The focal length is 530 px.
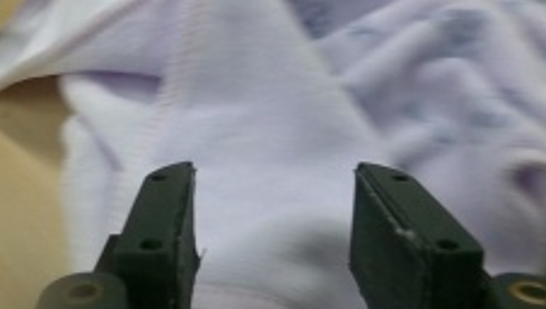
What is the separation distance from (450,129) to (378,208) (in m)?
0.105

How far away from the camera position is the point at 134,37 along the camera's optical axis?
0.223 meters

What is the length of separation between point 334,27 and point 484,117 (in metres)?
0.078

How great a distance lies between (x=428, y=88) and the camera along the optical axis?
0.193 m

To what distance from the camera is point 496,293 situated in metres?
0.069

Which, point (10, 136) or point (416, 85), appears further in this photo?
point (10, 136)

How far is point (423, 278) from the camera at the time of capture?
0.073 m

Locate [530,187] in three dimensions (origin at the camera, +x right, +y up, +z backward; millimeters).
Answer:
(77, -10, -164)

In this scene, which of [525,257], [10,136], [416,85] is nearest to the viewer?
[525,257]

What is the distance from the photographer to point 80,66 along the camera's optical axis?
0.765 ft

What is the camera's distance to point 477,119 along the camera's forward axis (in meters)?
0.177

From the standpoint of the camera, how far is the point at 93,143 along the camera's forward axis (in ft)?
0.699

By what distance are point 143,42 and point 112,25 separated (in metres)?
0.018

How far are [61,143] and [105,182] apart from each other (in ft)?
0.153

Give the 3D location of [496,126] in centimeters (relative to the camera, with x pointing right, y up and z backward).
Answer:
(7.0, 0.9, -17.2)

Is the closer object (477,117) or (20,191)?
(477,117)

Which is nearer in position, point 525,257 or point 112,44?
point 525,257

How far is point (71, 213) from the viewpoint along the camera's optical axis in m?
0.198

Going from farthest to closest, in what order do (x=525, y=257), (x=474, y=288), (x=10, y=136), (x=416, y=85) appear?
(x=10, y=136)
(x=416, y=85)
(x=525, y=257)
(x=474, y=288)

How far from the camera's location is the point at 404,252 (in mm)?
79

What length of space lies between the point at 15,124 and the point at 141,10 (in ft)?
0.279

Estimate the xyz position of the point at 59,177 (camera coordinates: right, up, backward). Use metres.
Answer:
(-0.092, -0.010, -0.218)

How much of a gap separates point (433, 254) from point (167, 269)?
1.42 inches
